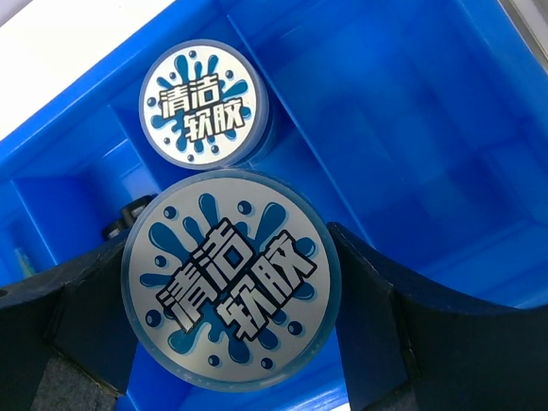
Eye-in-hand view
Report fingertip-to-blue tray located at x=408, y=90 range. Answer in mm. Digits only. -> 146
